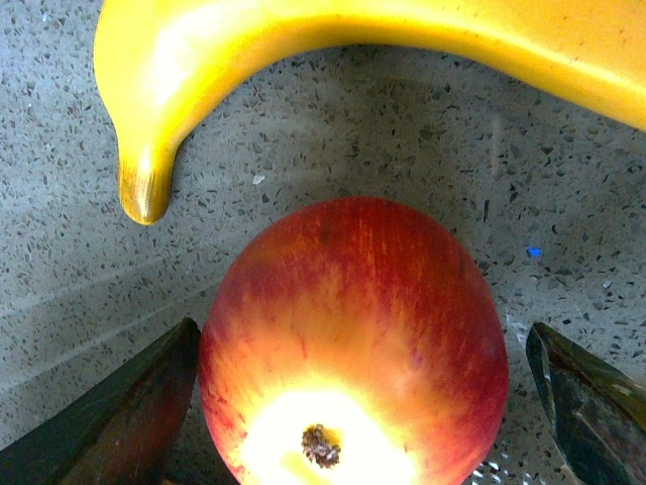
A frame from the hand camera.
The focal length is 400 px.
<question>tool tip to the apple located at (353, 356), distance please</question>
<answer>3.6 centimeters</answer>
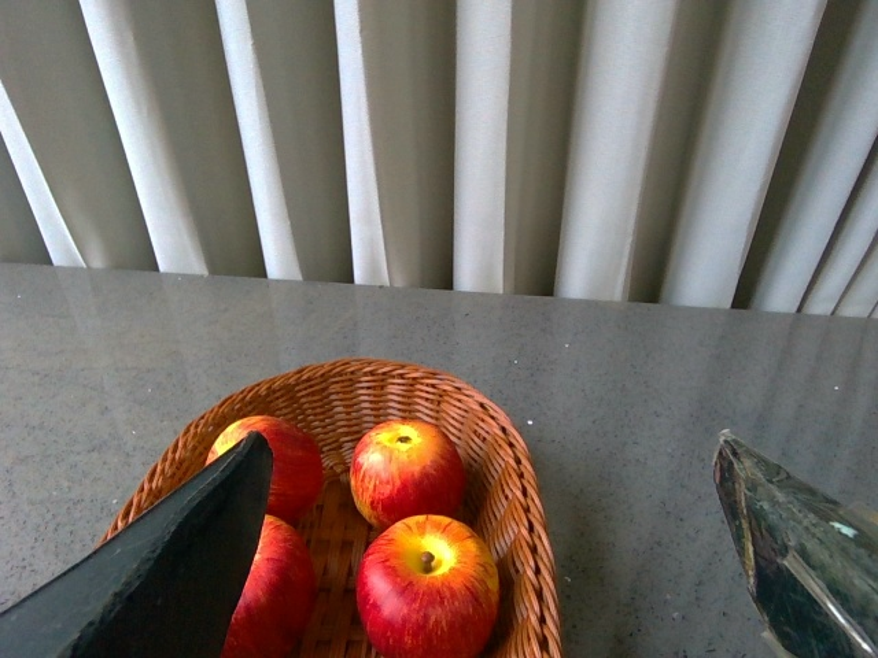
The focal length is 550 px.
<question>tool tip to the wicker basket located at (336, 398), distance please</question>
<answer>33.7 centimeters</answer>
